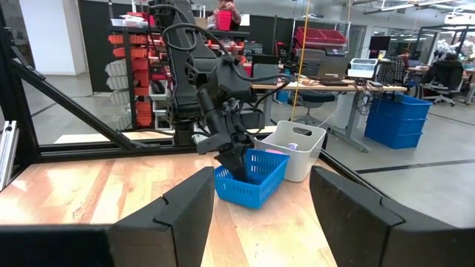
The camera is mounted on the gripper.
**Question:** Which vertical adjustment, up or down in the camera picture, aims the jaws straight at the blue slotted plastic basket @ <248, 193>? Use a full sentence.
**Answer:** To be aimed dead at the blue slotted plastic basket @ <248, 193>, I should move in my camera view down.

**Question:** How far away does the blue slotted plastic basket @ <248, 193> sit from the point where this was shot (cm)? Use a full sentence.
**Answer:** The camera depth at the blue slotted plastic basket @ <248, 193> is 42.3 cm.

